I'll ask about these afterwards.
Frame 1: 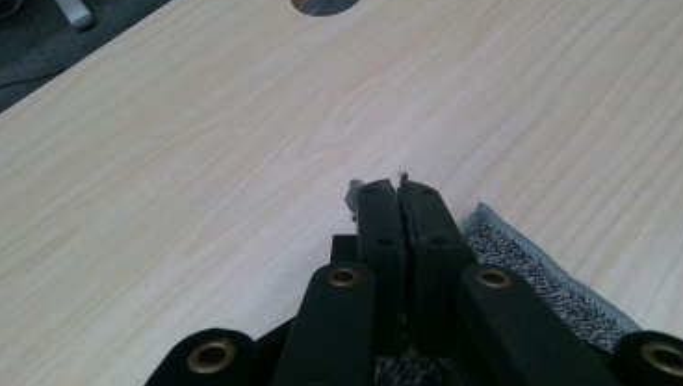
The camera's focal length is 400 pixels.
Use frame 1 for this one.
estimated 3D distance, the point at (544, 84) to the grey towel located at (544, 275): 10.5 cm
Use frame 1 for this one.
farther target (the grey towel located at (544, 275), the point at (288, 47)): the point at (288, 47)
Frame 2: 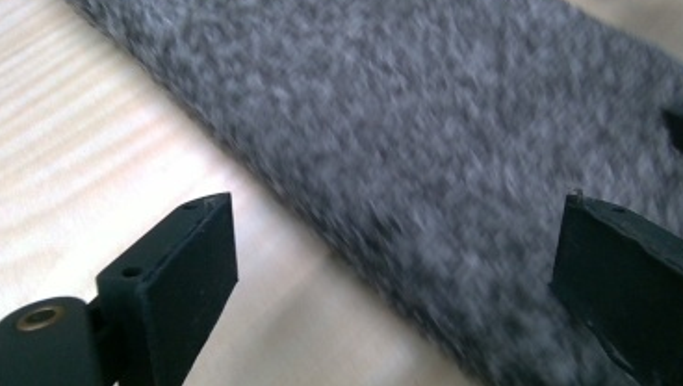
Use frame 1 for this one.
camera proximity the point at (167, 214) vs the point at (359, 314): the point at (359, 314)
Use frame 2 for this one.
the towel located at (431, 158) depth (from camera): 11.5 cm
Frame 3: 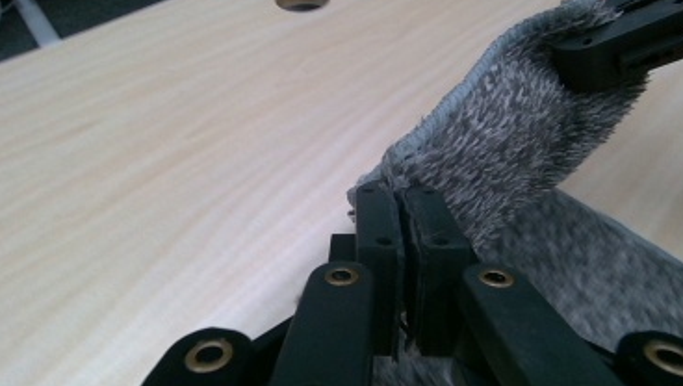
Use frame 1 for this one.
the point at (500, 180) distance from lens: 18.7 cm
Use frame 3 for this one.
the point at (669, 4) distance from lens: 11.1 cm
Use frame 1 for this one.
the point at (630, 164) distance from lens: 18.0 cm
